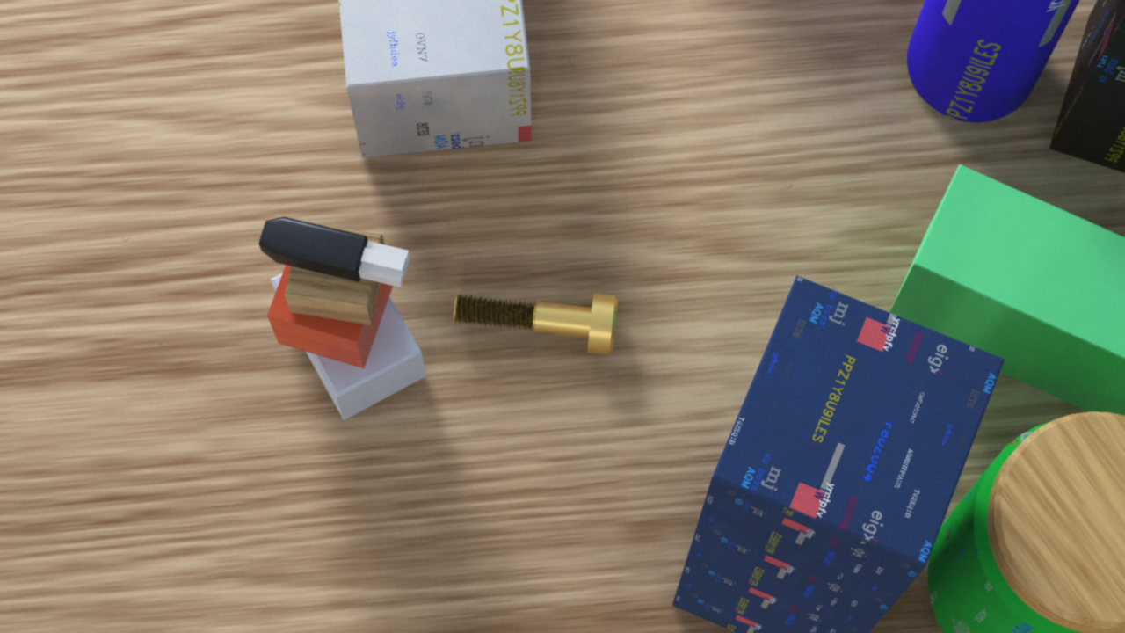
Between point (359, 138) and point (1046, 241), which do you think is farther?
point (359, 138)

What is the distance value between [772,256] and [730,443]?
0.804ft

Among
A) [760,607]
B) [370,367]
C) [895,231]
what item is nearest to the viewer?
[760,607]

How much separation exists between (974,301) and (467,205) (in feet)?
0.673

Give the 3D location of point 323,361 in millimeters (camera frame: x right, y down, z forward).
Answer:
(-89, 17, 792)

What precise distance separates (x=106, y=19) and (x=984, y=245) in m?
0.367

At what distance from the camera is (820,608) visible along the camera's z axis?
701 mm

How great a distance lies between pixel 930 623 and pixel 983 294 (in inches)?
5.01

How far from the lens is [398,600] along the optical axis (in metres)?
0.799

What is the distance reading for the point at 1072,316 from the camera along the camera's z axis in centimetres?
76.6

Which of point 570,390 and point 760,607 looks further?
point 570,390

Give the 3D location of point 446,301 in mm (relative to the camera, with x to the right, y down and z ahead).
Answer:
(-46, -6, 836)

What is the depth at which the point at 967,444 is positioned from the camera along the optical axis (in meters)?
0.608

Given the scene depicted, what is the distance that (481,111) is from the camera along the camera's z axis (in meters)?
0.822

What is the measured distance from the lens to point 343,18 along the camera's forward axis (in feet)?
2.611

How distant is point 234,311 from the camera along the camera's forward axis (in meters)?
0.834

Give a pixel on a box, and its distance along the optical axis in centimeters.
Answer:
(835, 469), 60.5 centimeters

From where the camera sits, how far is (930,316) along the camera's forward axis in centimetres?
81.0

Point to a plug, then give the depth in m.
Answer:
(332, 251), 0.734 m
